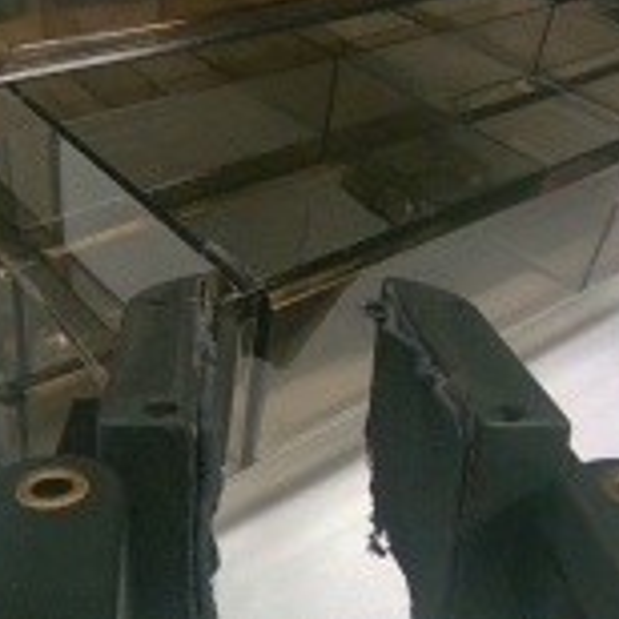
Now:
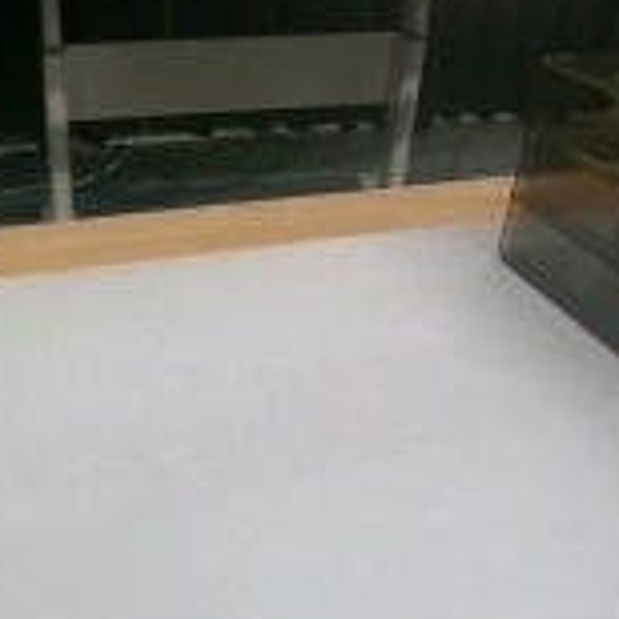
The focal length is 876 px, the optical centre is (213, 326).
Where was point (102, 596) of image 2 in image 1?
out of view
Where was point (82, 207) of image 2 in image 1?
out of view
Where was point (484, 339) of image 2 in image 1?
out of view
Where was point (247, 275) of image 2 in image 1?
out of view
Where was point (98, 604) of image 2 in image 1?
out of view
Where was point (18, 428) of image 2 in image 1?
out of view
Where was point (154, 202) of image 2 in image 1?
out of view
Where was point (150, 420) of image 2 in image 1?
out of view
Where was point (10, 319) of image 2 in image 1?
out of view
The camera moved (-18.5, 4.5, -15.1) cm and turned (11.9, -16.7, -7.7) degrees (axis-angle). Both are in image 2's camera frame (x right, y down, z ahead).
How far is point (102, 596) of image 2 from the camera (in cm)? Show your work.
In image 1: out of view, so can't triangulate
Depth ~ 25.1 cm
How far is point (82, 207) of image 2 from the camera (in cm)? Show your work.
In image 1: out of view, so can't triangulate
Depth ~ 195.8 cm
